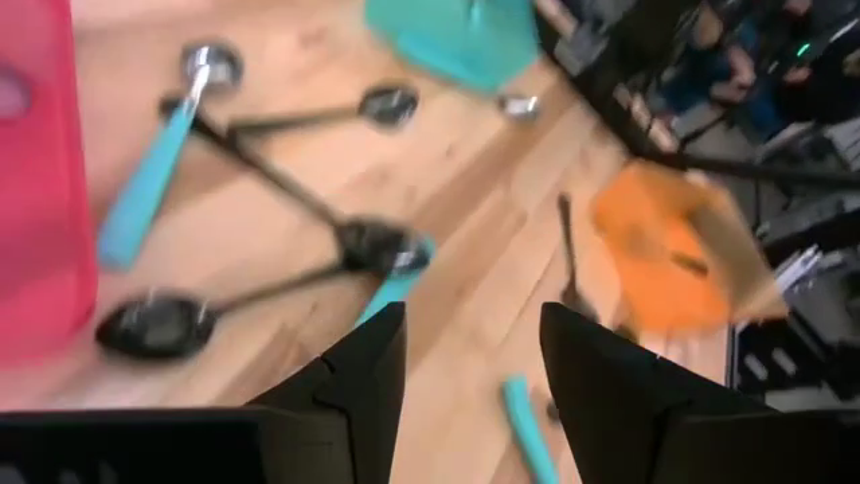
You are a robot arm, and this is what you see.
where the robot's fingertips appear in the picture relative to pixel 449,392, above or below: Above.
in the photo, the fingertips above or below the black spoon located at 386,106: Below.
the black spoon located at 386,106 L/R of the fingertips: Left.
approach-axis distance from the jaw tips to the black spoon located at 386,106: 0.300 meters.
